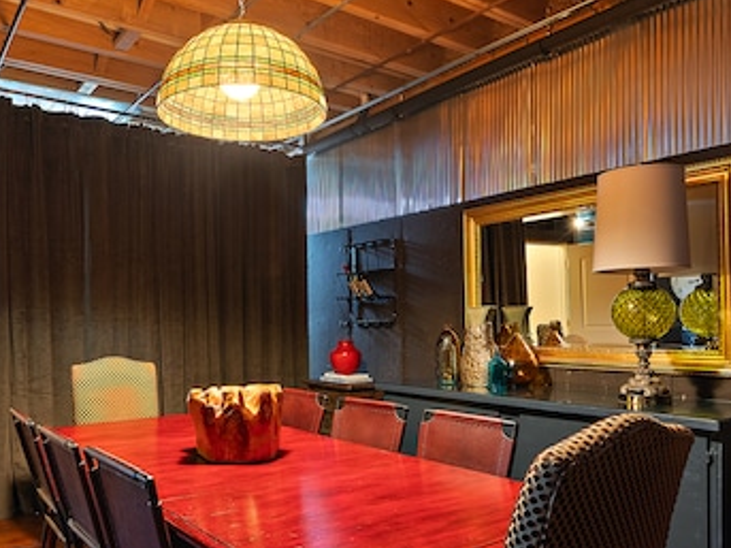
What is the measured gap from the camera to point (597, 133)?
3.37 meters

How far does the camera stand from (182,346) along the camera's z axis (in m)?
4.58

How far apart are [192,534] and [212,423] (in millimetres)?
668

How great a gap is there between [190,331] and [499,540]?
3637 mm

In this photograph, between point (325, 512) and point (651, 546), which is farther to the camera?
point (325, 512)

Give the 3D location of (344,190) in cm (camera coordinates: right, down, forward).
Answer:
(-19, -64, 511)

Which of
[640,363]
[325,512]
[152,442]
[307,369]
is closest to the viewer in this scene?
[325,512]

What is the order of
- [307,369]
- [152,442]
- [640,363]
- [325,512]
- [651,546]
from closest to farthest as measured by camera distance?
[651,546] → [325,512] → [152,442] → [640,363] → [307,369]

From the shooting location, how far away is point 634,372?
3147 mm

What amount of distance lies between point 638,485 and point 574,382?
94.5 inches

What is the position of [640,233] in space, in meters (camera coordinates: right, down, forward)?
(1.07, -0.15, 2.72)

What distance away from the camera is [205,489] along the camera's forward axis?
68.2 inches

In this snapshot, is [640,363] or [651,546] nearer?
[651,546]

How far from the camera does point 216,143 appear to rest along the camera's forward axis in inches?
192

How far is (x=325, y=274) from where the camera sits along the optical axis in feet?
17.2

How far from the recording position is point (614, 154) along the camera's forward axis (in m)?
3.30

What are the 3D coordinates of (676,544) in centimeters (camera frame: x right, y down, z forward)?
(114, 101, 248)

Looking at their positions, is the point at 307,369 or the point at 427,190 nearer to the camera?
the point at 427,190

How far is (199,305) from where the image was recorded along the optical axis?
4700 millimetres

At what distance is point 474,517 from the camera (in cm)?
153

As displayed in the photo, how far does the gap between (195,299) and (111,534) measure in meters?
3.23

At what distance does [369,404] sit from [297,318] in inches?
106

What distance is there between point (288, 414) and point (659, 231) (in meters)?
1.79
